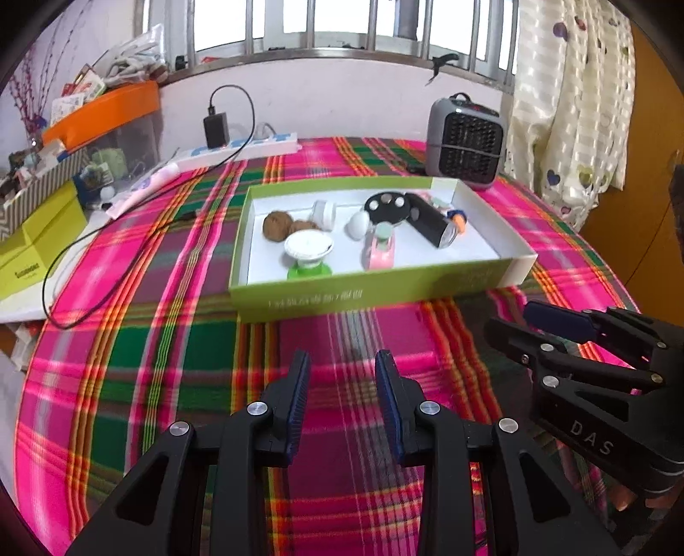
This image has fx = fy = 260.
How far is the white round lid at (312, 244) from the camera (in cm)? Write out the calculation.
True span ≈ 3.3 cm
Edge pixels: (284, 246), (333, 243)
Span in the image = √((333 - 284)² + (246 - 243)²) = 49 px
Distance from the camera = focal length × true span / span in the image = 260 × 3.3 / 49 = 17.5 cm
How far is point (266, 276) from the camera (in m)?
0.199
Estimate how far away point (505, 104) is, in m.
0.492
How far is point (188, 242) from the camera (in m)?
0.235
